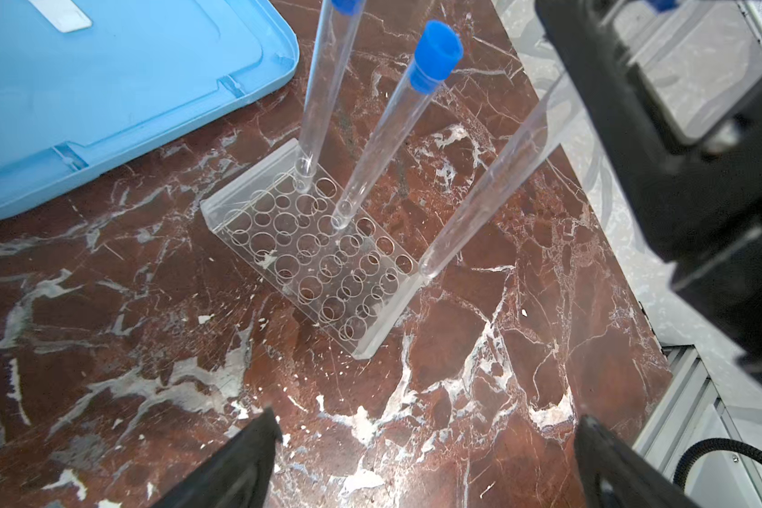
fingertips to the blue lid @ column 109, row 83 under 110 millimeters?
No
